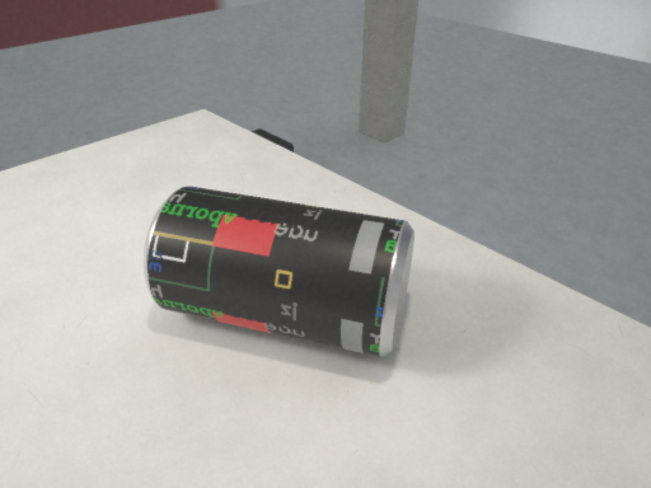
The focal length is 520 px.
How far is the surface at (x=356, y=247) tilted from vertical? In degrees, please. 67
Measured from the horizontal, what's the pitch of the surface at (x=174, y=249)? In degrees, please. 52
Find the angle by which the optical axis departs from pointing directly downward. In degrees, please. 54
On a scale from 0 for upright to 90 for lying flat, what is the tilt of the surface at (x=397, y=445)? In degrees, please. 90
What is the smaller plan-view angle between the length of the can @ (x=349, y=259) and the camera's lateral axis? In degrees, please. 16
